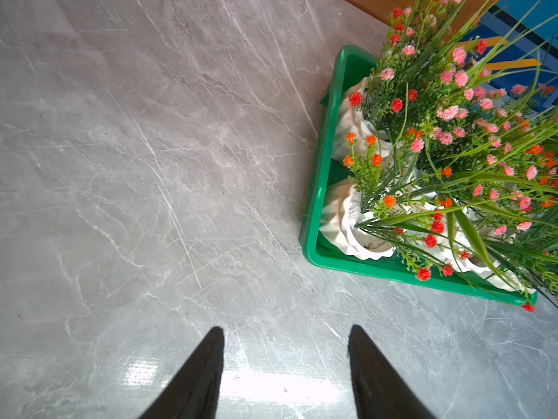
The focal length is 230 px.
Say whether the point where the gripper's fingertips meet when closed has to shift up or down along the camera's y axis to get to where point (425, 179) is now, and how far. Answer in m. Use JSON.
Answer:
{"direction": "up", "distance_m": 0.074}

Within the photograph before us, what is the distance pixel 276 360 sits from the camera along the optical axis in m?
0.291

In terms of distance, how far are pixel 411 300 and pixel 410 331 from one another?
0.041m

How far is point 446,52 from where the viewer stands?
177 mm

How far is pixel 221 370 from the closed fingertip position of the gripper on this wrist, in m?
0.028

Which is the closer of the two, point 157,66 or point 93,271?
point 93,271

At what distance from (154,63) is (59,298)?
0.254 meters

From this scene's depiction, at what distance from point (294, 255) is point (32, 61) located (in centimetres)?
34.0

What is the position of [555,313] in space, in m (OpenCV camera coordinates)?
(0.530, 0.186, 0.429)

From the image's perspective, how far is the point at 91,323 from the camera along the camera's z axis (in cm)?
24.7

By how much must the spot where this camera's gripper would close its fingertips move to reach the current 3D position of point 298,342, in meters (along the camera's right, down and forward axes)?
(0.021, 0.108, 0.203)

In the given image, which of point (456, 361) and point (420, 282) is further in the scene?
point (456, 361)

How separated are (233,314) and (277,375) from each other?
0.092m

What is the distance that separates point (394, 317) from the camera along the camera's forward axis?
0.337m

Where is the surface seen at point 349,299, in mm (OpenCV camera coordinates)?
(98, 116, 321)

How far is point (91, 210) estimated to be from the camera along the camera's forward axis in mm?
253

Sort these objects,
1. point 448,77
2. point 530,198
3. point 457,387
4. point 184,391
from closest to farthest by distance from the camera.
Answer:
point 184,391, point 448,77, point 530,198, point 457,387

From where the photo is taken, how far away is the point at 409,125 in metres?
0.207

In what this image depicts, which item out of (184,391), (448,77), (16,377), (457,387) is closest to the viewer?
(184,391)

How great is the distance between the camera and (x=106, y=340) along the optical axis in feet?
0.817

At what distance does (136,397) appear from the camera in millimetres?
252

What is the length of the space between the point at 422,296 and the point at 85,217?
447 millimetres

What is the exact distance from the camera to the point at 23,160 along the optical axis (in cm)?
24.1

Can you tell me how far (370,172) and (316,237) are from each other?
0.289 feet

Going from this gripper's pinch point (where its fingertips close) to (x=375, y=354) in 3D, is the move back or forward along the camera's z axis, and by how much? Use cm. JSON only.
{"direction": "back", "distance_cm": 1.9}

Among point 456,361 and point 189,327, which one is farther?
point 456,361

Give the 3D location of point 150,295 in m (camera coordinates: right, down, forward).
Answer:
(-0.138, 0.087, 0.261)
